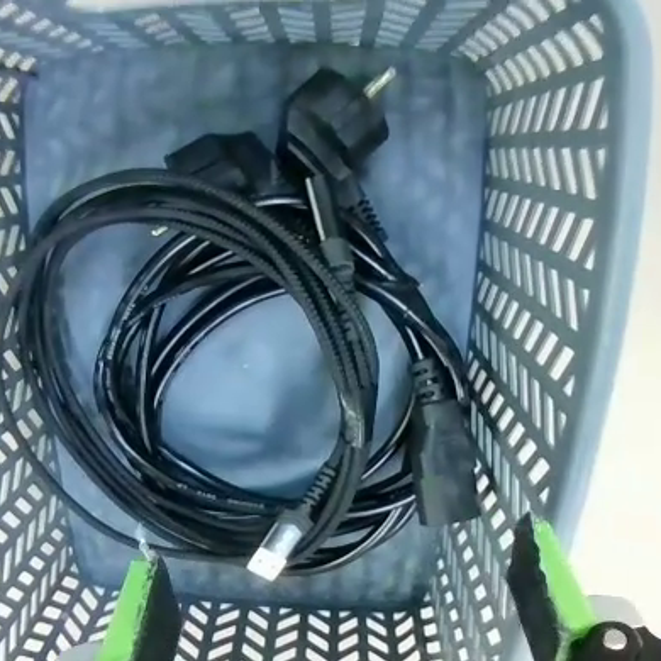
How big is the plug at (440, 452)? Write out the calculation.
True span ≈ 5.9 cm
Opposite edges: (426, 360), (452, 521)
Span in the image = √((452 - 426)² + (521 - 360)²) = 163 px
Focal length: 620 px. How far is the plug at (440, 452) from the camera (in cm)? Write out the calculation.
Depth = focal length · true span / span in the image = 620 · 5.9 / 163 = 22.4 cm
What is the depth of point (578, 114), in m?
0.13
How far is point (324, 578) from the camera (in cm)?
32.6
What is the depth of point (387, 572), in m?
0.32
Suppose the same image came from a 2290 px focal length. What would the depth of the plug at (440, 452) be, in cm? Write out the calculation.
Depth = focal length · true span / span in the image = 2290 · 5.9 / 163 = 82.9 cm
